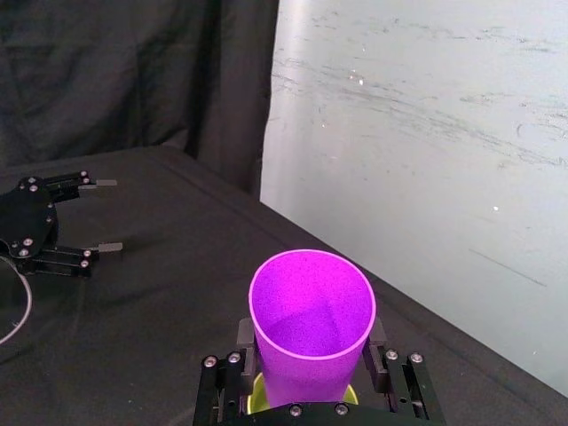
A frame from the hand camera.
Next: the surface at (244, 277) or the surface at (469, 283), which is closer to the camera? Tell me briefly. Looks like the surface at (244, 277).
How much distance separates the camera from the surface at (357, 51)? Tell me briefly. 682 mm or so.
The surface at (489, 178) or the surface at (274, 58): which one is nearer the camera? Answer in a sentence. It looks like the surface at (489, 178) is nearer.
How much is the distance from the surface at (240, 288) to the surface at (357, 51)? Answer in a sentence. It's about 530 mm.
